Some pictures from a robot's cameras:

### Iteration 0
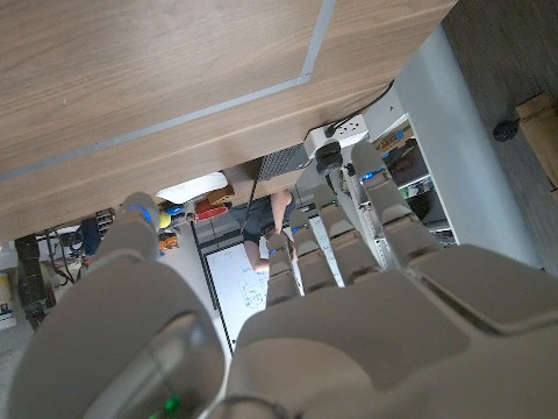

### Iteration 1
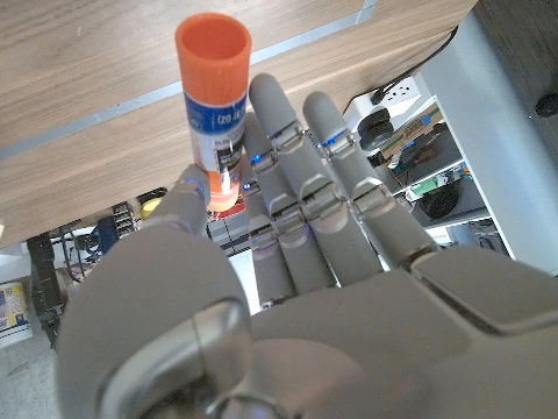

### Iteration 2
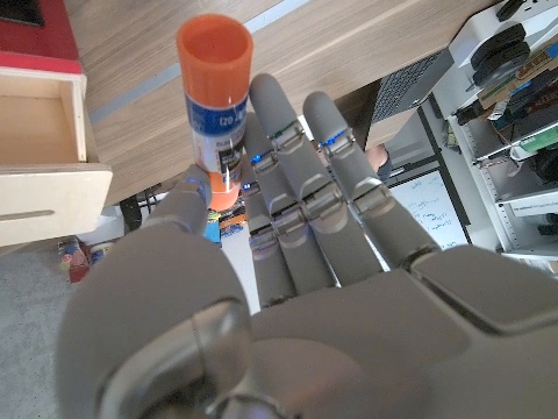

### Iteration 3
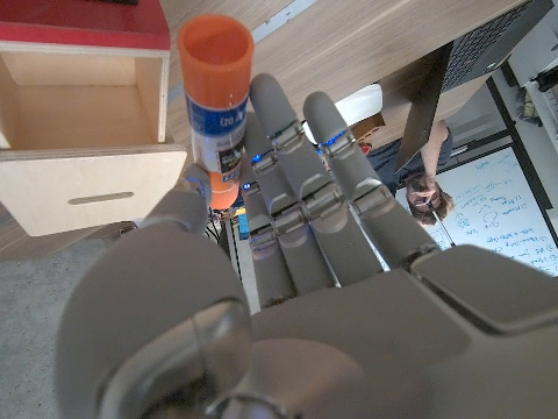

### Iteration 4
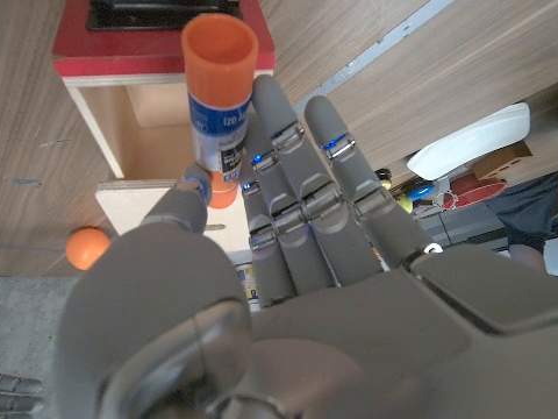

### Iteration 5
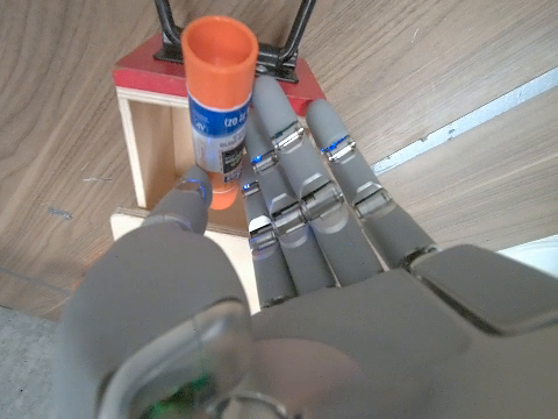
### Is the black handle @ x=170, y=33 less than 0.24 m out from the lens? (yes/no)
Yes.

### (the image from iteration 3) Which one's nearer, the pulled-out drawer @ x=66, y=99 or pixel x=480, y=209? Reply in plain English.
The closer one is the pulled-out drawer @ x=66, y=99.

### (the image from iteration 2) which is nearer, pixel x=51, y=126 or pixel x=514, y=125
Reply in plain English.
Pixel x=51, y=126 sits closer.

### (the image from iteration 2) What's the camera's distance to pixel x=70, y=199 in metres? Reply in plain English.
0.23 m from the camera.

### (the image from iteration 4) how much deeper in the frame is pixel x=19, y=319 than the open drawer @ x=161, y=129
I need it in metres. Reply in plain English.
0.33 m, approximately.

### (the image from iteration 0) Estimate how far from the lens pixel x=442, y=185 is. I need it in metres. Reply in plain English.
I'd estimate 1.53 m.

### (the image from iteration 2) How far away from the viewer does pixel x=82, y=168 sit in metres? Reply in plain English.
That's 0.21 m.

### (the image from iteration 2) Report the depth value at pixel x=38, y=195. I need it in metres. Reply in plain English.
Close to 0.21 m.

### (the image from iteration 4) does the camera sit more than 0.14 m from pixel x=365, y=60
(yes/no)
Yes.

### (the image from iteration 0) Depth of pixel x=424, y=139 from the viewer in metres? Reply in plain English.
Approximately 1.55 m.

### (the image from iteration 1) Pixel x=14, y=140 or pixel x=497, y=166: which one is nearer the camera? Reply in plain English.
Pixel x=14, y=140.

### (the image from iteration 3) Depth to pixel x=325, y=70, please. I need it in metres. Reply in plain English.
Approximately 0.43 m.

